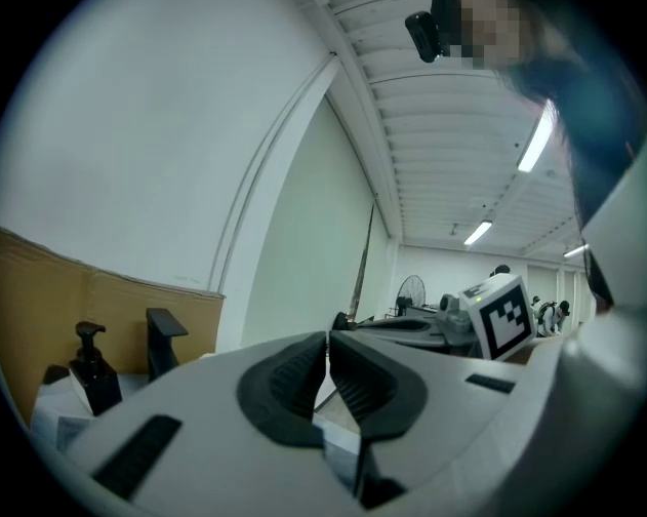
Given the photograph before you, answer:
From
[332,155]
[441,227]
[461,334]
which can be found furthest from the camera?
[441,227]

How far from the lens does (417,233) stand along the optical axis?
3.711 meters

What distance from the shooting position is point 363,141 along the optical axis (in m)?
1.405

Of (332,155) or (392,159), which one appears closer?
(332,155)

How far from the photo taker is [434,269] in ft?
12.079

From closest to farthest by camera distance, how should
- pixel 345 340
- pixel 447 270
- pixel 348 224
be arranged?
pixel 345 340, pixel 348 224, pixel 447 270

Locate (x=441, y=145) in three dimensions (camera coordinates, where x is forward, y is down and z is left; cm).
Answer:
(131.1, -135.3, -139.7)

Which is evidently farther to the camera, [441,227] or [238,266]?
[441,227]

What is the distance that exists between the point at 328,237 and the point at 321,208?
0.244m

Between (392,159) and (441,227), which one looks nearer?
(392,159)

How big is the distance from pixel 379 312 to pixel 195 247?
3788mm

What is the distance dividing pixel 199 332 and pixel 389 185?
253.0 centimetres

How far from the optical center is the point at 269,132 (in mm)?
440

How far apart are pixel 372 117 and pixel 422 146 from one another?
2.569 feet

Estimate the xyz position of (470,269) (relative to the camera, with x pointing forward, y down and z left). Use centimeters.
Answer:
(323.4, 30.0, -396.9)

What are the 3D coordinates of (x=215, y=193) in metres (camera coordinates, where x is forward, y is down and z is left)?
(0.344, -0.171, 0.284)

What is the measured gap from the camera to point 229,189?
374 mm

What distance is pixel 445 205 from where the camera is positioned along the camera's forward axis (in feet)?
7.626

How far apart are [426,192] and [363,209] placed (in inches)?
53.18

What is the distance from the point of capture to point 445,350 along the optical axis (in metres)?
0.115

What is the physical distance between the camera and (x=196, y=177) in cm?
29.2

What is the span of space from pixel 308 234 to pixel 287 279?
32.0cm

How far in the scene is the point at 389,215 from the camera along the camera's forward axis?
2.842 metres
